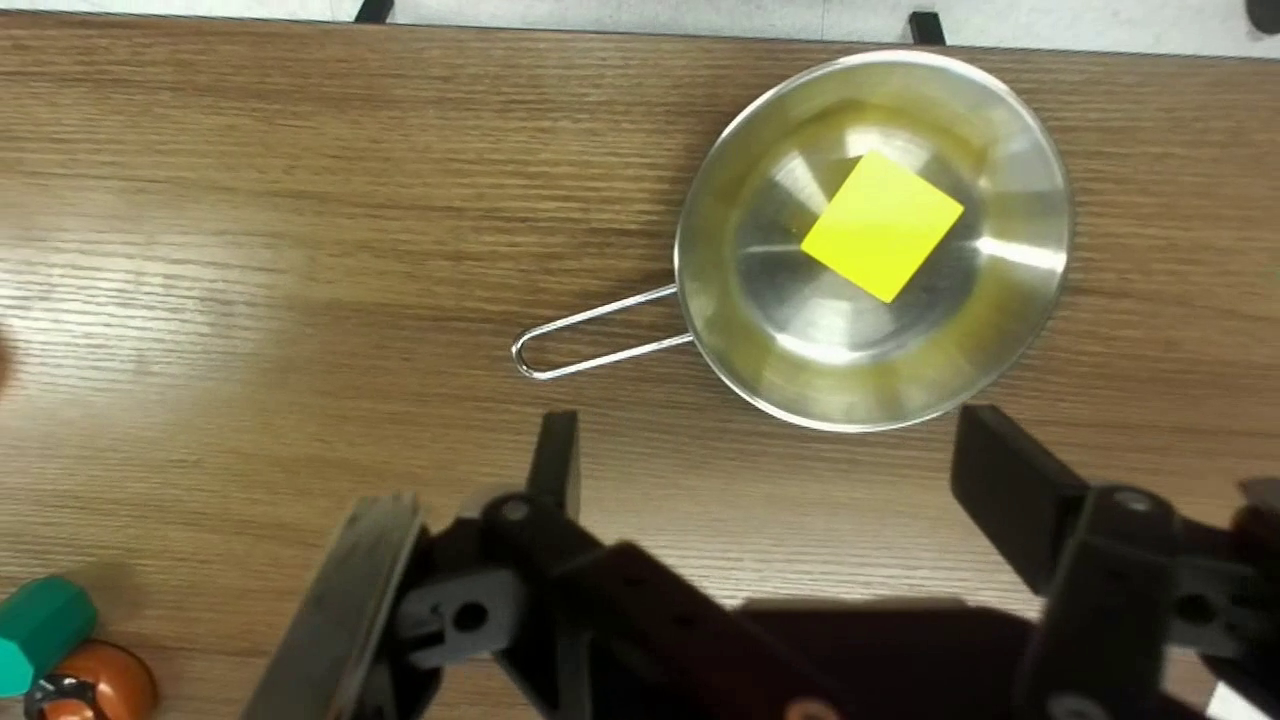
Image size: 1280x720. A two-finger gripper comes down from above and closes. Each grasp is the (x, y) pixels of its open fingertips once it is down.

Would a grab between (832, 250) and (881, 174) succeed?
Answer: No

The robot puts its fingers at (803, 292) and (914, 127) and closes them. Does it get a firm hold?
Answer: Yes

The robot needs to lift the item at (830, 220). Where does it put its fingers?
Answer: [[800, 175], [935, 263]]

